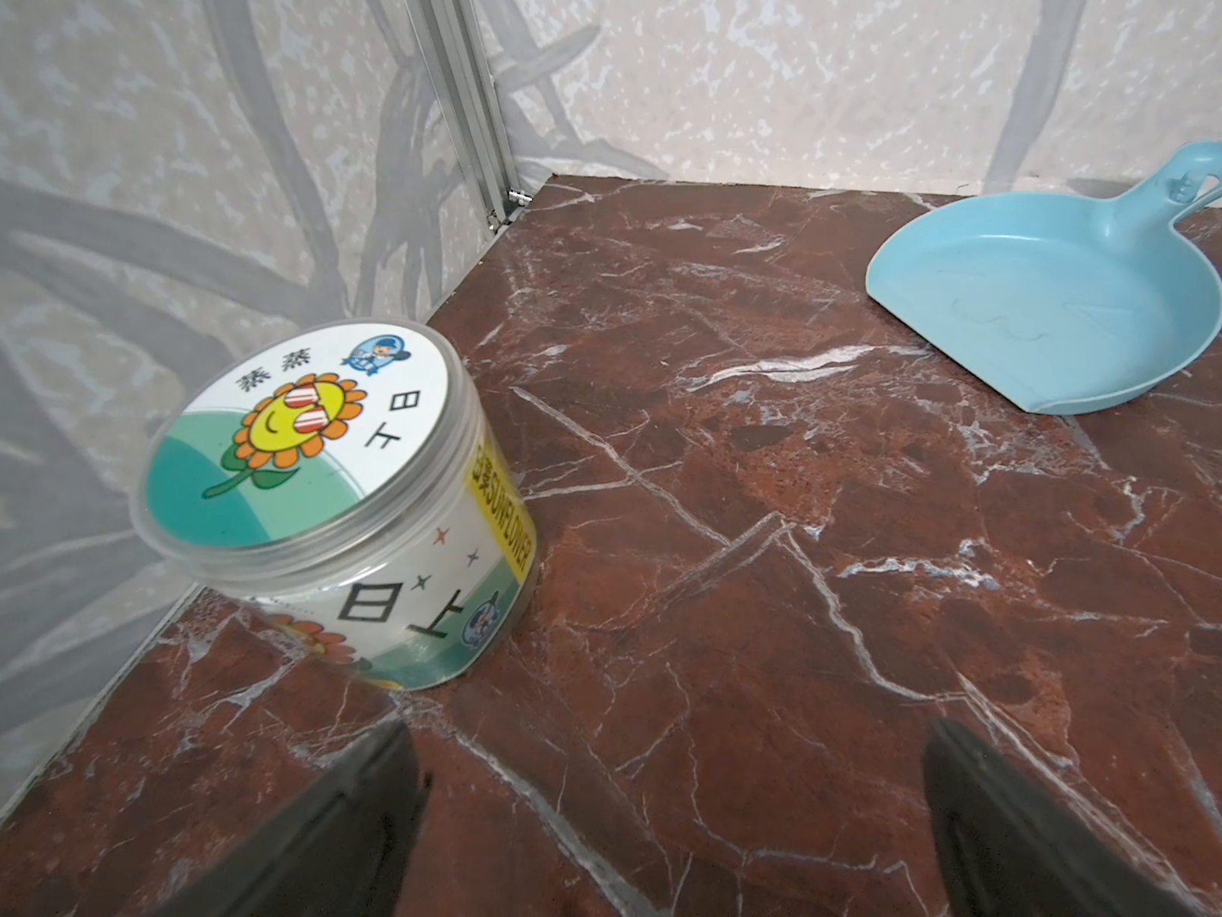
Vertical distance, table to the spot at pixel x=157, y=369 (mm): 34
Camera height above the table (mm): 178
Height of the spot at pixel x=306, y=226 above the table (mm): 43
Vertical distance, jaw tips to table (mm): 73
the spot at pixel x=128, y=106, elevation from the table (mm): 117
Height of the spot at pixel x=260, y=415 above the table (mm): 86
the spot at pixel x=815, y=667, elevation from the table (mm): 0
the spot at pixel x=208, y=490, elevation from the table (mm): 86
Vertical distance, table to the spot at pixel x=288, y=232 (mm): 46
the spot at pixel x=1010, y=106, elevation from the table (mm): 46
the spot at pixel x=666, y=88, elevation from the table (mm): 53
